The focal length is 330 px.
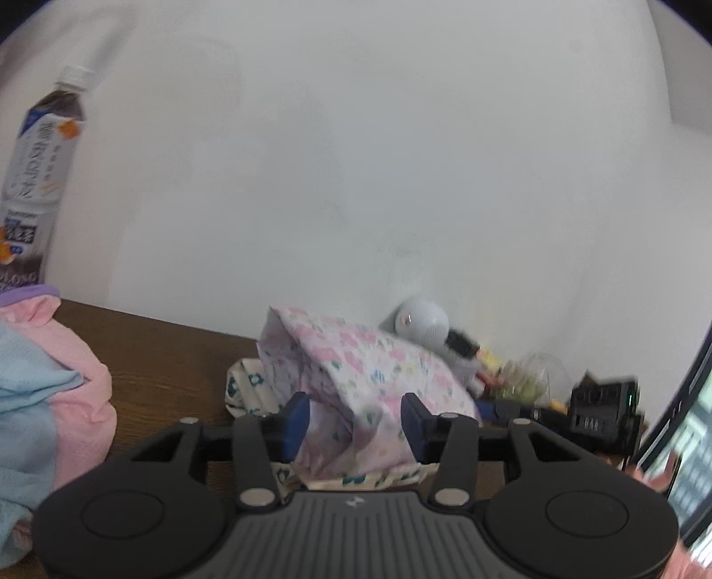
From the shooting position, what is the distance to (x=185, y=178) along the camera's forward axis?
0.277 metres

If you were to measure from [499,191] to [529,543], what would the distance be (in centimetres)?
59.9

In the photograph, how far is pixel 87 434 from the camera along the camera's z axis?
14.3 centimetres

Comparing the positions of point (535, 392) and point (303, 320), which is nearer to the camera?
point (303, 320)

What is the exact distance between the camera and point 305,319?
235 mm

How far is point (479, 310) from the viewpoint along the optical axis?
67.1cm

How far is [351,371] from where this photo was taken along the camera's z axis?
20.1 centimetres

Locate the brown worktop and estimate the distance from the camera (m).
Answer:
(169, 356), 0.278 m

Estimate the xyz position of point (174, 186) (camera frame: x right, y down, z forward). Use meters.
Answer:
(-0.182, -0.135, 0.275)

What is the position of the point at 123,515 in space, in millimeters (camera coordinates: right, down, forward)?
(-44, 37, 42)

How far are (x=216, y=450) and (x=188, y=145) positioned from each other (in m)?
0.299

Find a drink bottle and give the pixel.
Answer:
[35,177]

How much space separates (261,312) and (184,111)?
258 millimetres

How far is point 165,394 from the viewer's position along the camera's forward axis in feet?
0.768

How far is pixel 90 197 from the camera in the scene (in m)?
0.226

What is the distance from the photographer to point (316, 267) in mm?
416

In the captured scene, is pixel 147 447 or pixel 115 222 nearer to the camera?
pixel 147 447

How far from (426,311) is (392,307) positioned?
57 mm

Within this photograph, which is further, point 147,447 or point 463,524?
point 147,447
